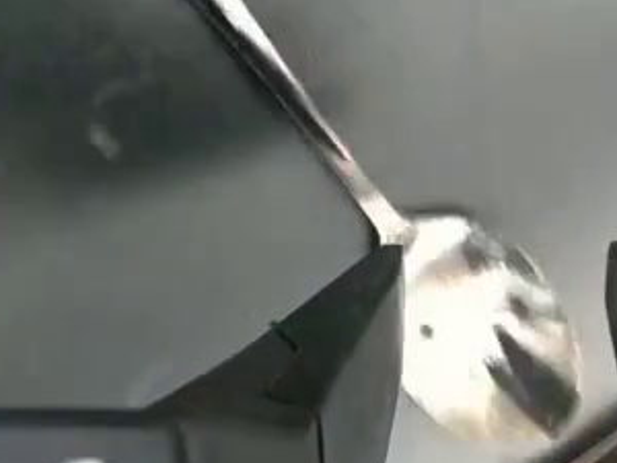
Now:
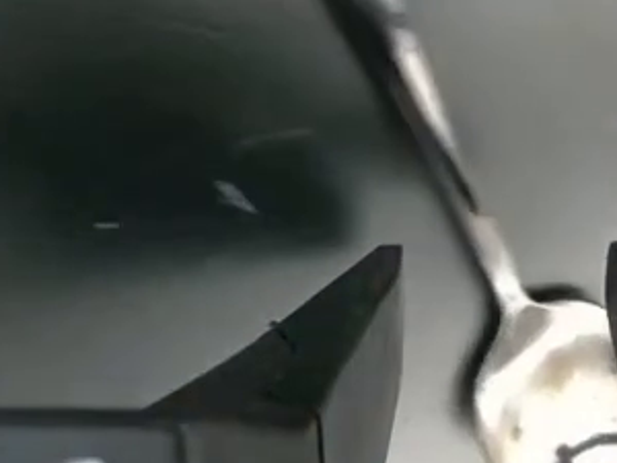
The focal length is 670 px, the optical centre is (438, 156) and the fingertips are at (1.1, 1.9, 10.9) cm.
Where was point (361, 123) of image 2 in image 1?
[218, 78]
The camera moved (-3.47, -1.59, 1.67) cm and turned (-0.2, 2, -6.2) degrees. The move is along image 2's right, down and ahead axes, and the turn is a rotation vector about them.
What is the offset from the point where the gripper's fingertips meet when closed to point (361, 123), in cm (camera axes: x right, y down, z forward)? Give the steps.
Same point in image 1: (218, 78)
Lens distortion: small
Without the rotation = (218, 78) rotated by (0.2, -2, 6.2) degrees = (202, 50)
Parallax in x = 202 - 361 = -159 px
Pixels from centre = 202 - 438 = -236 px
Depth = (focal length * move right - pixels from centre * move ahead) / parallax = (670 * (-3.47) - (-236) * 1.67) / (-159) = (-2324.9 - (-394.12)) / (-159) = -1930.78 / (-159) = 12.1 cm
Right of the camera = (x - centre x) * depth / focal length = (361 - 438) * 12.1 / 670 = -1.4 cm
Down from the camera = (y - centre y) * depth / focal length = (123 - 156) * 12.1 / 670 = -0.6 cm
Offset = (right, down, depth) - fingertips = (-1.4, -0.6, 12.1) - (1.1, 1.9, 10.9) = (-2.5, -2.5, 1.2) cm
If I closed now, would that point be between the fingertips? no
